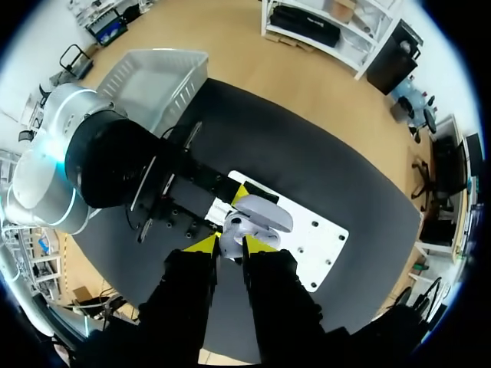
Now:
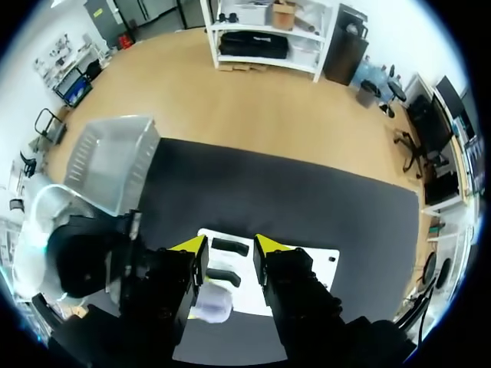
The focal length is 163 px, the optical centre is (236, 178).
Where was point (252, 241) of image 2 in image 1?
[279, 195]
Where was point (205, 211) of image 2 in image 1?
[240, 155]
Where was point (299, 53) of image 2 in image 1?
[349, 47]
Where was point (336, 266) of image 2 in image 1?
[343, 245]
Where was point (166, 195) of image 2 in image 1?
[202, 131]
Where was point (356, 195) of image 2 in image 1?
[374, 188]
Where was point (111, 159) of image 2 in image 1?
[147, 88]
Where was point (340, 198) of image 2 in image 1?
[361, 185]
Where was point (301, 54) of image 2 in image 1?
[350, 49]
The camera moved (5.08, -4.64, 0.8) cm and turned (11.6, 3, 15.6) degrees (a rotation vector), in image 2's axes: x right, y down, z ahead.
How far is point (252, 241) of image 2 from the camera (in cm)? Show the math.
Same point in image 1: (279, 195)
Lens distortion: small
Corrected for the turn = (279, 195) rotated by (-11.6, -3, -15.6) degrees = (279, 217)
Parallax in x = 279 − 252 = 27 px
Pixels from centre = 279 − 236 = 43 px
Depth = (focal length × move right − pixels from centre × move ahead) / parallax = (163 × 5.08 − 43 × 0.8) / 27 = (828.04 − 34.4) / 27 = 793.64 / 27 = 29.4 cm
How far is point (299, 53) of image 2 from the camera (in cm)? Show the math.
Same point in image 1: (349, 47)
Lens distortion: too large to triangulate
Depth by eye ≈ 116.2 cm
